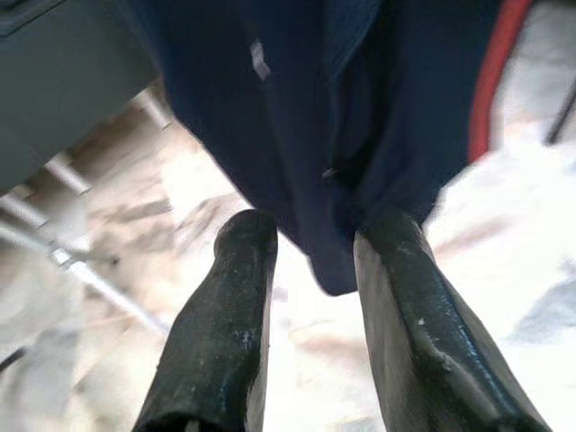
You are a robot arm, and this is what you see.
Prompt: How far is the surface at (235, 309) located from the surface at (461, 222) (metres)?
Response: 0.866 m

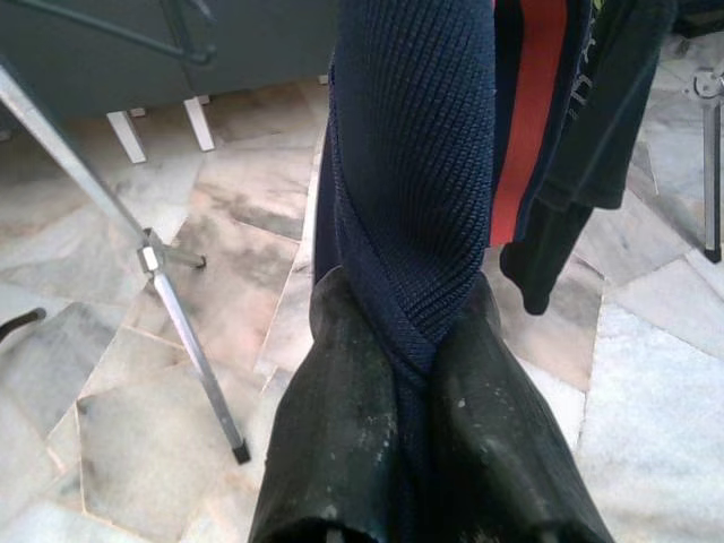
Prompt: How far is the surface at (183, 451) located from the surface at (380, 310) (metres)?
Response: 0.813 m

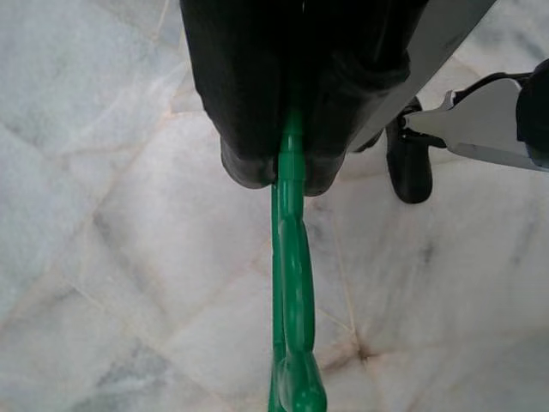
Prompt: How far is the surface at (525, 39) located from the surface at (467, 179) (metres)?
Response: 0.286 m

